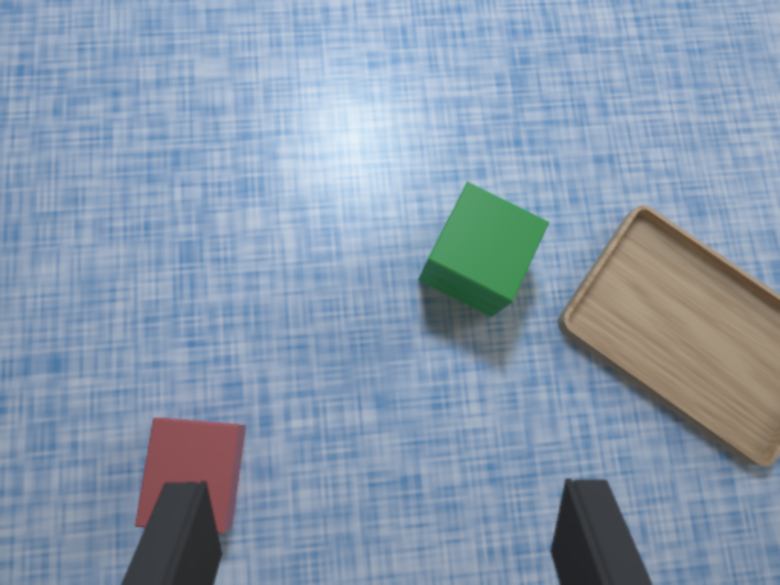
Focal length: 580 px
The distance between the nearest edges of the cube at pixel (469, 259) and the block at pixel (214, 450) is 11.8 cm.
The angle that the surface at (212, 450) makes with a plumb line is 90°.
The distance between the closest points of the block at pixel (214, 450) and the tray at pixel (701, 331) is 17.4 cm.
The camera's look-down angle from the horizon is 78°.
